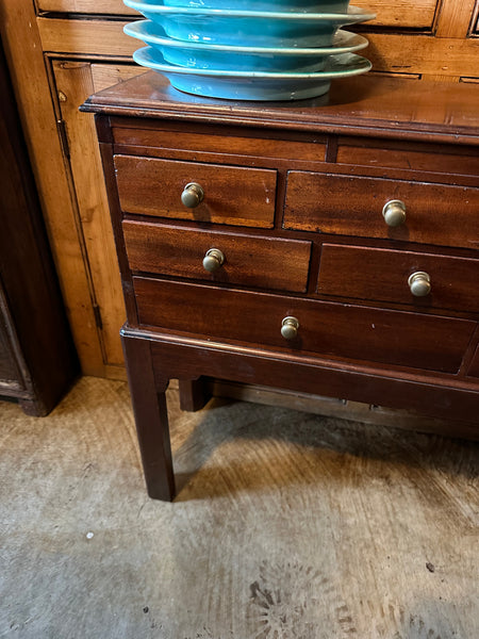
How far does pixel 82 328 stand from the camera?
4.94ft

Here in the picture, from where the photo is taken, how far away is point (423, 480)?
1287 millimetres

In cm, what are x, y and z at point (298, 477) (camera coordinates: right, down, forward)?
(16, 42, 129)

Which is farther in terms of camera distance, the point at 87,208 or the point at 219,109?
the point at 87,208

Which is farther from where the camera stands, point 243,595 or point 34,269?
point 34,269

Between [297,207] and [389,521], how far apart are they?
2.80 ft

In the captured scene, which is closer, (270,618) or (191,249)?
(191,249)

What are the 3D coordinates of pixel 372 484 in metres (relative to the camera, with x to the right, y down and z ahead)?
(0.35, 0.44, 1.28)

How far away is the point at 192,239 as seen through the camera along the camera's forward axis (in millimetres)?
806

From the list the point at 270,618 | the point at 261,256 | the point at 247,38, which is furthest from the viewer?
the point at 270,618

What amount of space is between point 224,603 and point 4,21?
53.6 inches

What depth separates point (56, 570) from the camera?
1077 millimetres

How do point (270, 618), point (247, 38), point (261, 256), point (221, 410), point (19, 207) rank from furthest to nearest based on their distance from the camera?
point (221, 410) → point (19, 207) → point (270, 618) → point (261, 256) → point (247, 38)

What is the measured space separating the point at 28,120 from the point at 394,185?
93cm

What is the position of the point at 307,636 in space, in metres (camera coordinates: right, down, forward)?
(0.14, 0.64, 0.98)

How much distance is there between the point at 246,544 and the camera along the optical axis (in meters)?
1.13

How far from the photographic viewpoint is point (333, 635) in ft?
3.21

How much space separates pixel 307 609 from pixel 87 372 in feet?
3.21

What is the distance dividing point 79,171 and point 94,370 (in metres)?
0.66

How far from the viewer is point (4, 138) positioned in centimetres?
114

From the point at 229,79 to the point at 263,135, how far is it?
0.33 feet

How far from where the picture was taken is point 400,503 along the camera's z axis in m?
1.23

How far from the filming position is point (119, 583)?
1.06m
